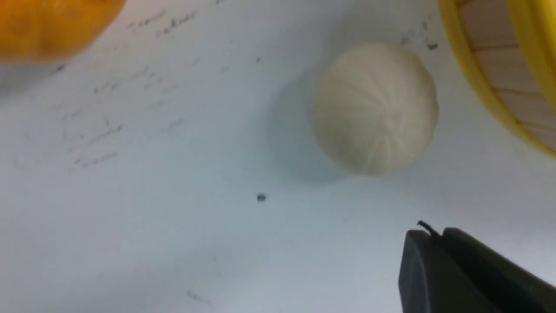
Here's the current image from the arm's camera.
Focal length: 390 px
Could you tell me the width of the off-white bun? Use centimetres. Return JSON.
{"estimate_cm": 5.0}

Determine the distance from the off-white bun at column 375, row 109 to the tangerine at column 48, row 25. Use centimetres. Return JSON.
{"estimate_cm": 11.5}

